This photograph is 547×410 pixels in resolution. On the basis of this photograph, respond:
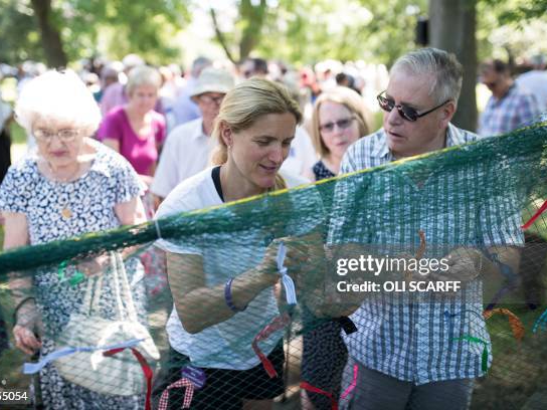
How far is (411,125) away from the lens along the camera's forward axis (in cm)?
258

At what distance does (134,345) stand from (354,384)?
2.96ft

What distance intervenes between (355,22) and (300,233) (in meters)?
37.3

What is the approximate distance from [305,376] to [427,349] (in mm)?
543

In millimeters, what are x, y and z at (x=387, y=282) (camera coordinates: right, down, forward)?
(362, 247, 2160)

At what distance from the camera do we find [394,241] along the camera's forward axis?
2.14 metres

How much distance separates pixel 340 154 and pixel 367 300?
2.19 m

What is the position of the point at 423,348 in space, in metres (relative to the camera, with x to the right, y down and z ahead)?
(0.52, 0.49, 2.34)

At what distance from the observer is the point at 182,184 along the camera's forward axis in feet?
8.21

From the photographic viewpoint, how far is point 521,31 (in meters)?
5.48

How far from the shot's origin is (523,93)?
7849 mm

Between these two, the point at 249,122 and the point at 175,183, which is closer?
the point at 249,122

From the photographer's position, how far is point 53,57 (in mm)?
17701

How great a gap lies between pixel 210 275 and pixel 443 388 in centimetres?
96

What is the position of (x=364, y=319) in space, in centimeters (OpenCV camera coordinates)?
(31, 38, 228)

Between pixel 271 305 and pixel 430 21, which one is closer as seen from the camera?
pixel 271 305

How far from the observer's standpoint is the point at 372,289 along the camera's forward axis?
2.16 meters

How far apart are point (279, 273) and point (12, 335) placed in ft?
2.54

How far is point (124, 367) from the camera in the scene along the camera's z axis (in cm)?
205

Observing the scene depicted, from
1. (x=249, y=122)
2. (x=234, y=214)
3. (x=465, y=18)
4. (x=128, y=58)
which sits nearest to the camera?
(x=234, y=214)

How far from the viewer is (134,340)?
1998 millimetres

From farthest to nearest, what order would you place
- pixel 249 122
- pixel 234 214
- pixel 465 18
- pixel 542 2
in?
pixel 465 18, pixel 542 2, pixel 249 122, pixel 234 214
